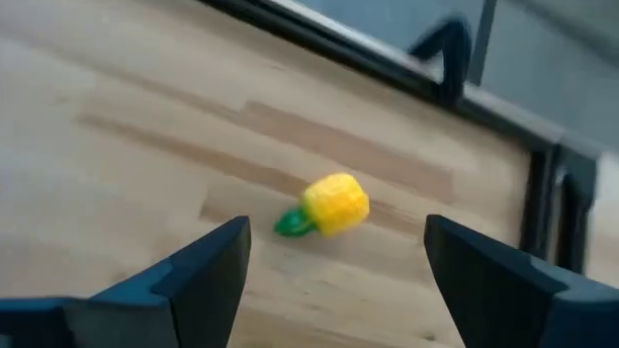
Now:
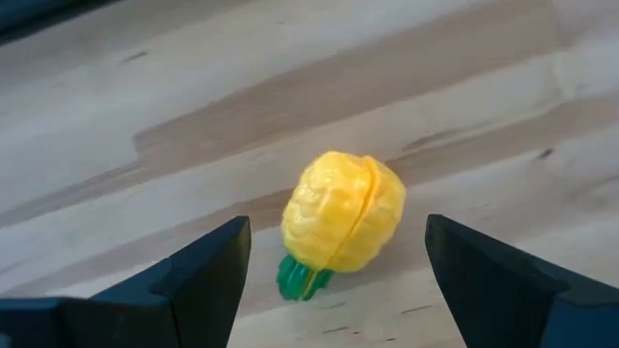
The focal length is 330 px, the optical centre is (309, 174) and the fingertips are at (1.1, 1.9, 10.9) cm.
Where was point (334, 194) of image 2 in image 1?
[343, 193]
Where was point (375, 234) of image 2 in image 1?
[344, 223]
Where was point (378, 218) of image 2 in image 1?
[352, 216]
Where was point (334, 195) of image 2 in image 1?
[342, 193]
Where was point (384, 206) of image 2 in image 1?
[358, 212]
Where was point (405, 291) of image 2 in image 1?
[326, 270]
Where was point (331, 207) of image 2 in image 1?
[339, 197]
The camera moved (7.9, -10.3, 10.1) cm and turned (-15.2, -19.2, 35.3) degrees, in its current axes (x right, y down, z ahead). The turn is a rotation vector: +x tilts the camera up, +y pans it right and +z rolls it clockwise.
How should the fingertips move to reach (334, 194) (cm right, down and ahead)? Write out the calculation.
In image 1: (343, 193)
Lens distortion: small
Without the rotation = (343, 193) rotated by (15.2, 19.2, -35.3) degrees = (436, 44)
Parallax in y = 44 − 194 = -150 px
Pixels from centre = 44 − 174 = -130 px
Depth = (focal length × move down − pixels from centre × move ahead) ÷ parallax = (330 × (-10.3) − (-130) × 10.1) ÷ (-150) = (-3399 − (-1313)) ÷ (-150) = -2086 ÷ (-150) = 13.9 cm
Right of the camera = (x − centre x) × depth ÷ focal length = (334 − 309) × 13.9 ÷ 330 = 1.1 cm
Down from the camera = (y − centre y) × depth ÷ focal length = (194 − 174) × 13.9 ÷ 330 = 0.8 cm
Offset = (right, down, depth) − fingertips = (1.1, 0.8, 13.9) − (1.1, 1.9, 10.9) = (0.0, -1.1, 3.0) cm
Would closing now pinch that exact spot? no
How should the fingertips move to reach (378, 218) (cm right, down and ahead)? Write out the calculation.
In image 1: (352, 216)
Lens distortion: small
Without the rotation = (352, 216) rotated by (15.2, 19.2, -35.3) degrees = (460, 59)
Parallax in y = 59 − 218 = -159 px
Pixels from centre = 59 − 174 = -115 px
Depth = (focal length × move down − pixels from centre × move ahead) ÷ parallax = (330 × (-10.3) − (-115) × 10.1) ÷ (-159) = (-3399 − (-1161.5)) ÷ (-159) = -2237.5 ÷ (-159) = 14.1 cm
Right of the camera = (x − centre x) × depth ÷ focal length = (378 − 309) × 14.1 ÷ 330 = 2.9 cm
Down from the camera = (y − centre y) × depth ÷ focal length = (218 − 174) × 14.1 ÷ 330 = 1.9 cm
Offset = (right, down, depth) − fingertips = (2.9, 1.9, 14.1) − (1.1, 1.9, 10.9) = (1.8, 0.0, 3.2) cm
Would closing now pinch that exact spot? no
